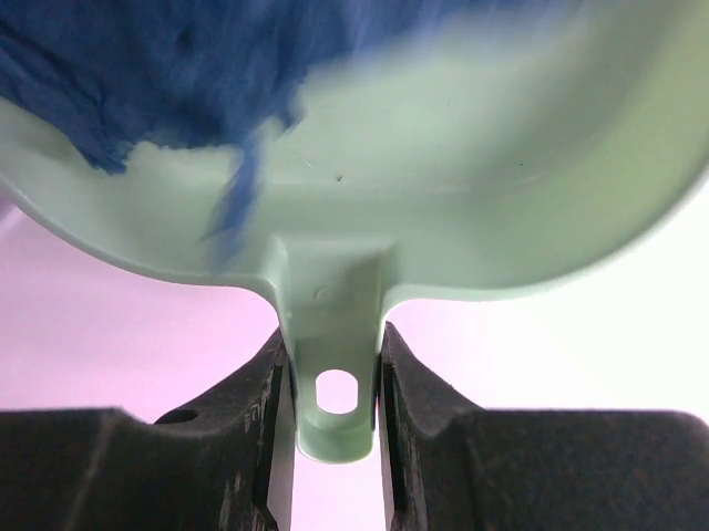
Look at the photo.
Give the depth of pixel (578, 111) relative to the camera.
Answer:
Pixel (578, 111) sits about 0.098 m away.
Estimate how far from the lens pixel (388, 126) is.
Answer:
About 0.107 m from the camera.
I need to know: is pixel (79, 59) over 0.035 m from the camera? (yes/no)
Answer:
Yes.
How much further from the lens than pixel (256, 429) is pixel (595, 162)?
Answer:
Pixel (595, 162) is farther by 0.028 m.
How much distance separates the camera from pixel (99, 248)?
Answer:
It's about 0.093 m away.
